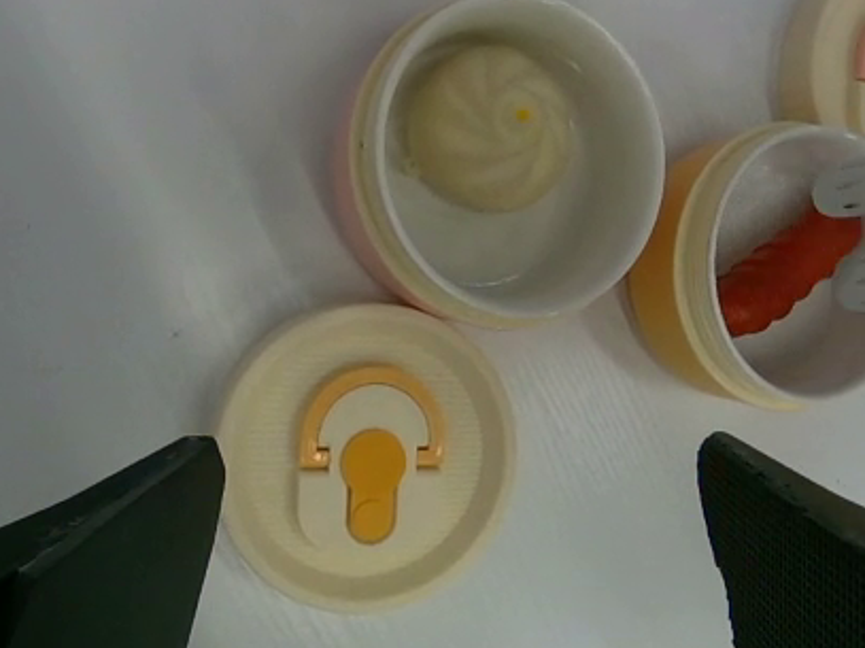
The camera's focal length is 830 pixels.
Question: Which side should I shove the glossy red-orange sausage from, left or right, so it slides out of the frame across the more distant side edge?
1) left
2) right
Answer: 2)

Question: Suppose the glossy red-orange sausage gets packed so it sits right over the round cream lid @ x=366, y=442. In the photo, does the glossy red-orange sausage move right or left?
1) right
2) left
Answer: 2)

